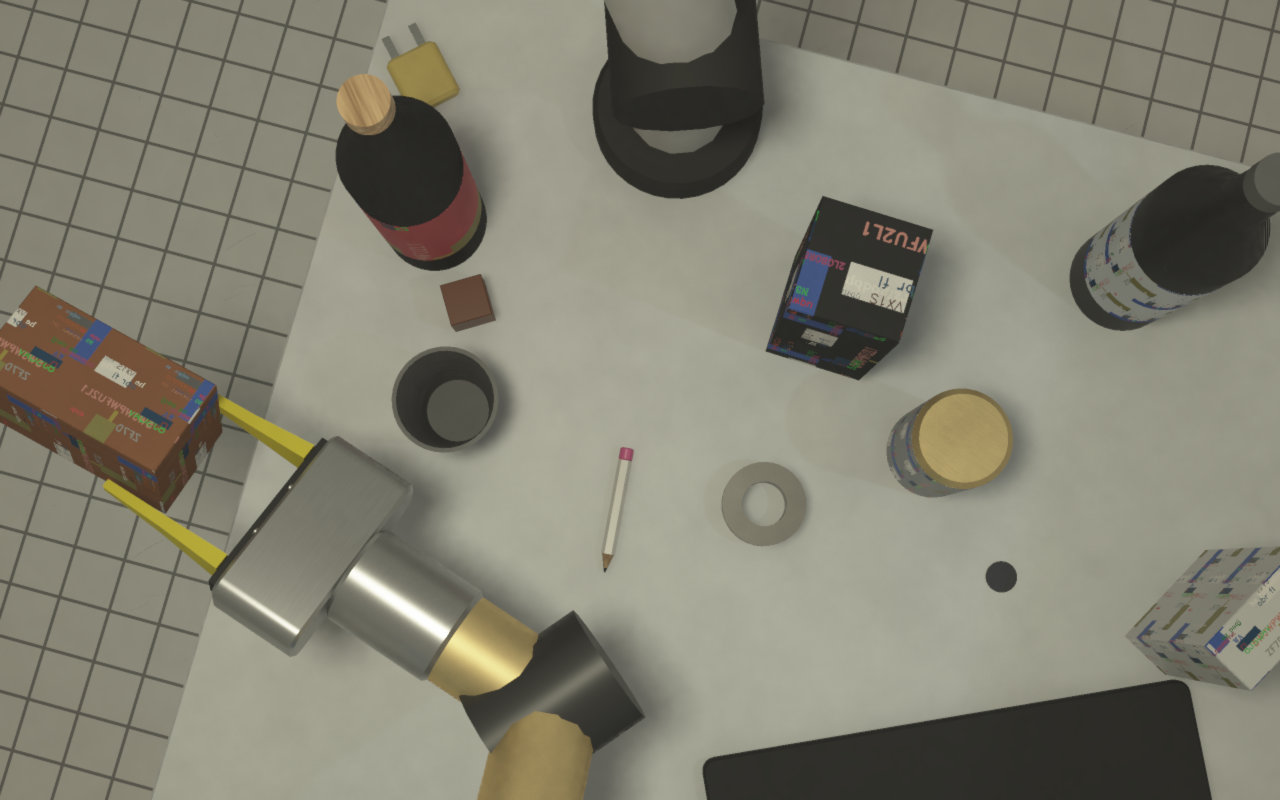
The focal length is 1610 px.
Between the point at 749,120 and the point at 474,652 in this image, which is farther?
the point at 749,120

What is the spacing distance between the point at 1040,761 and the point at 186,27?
1337mm

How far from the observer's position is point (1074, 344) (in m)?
1.174

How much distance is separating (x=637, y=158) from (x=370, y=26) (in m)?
0.869

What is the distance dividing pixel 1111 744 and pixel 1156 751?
3.2 centimetres

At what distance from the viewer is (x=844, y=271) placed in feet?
3.236

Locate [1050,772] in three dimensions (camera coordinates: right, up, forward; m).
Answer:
(0.289, -0.262, 1.129)

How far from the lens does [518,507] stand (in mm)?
1163

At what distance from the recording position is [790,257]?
1182mm

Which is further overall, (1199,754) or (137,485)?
(1199,754)

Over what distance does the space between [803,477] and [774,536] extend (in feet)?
0.172

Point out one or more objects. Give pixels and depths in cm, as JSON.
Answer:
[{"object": "bottle", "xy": [408, 175], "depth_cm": 96.9}]

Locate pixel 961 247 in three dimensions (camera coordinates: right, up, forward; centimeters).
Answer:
(23.7, 11.2, 118.2)

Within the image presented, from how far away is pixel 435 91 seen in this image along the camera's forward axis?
1.184 m

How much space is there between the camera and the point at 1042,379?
3.843 feet

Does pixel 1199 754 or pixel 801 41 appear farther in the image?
pixel 801 41

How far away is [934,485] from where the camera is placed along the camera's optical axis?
106.7 centimetres

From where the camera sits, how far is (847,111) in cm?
119.4
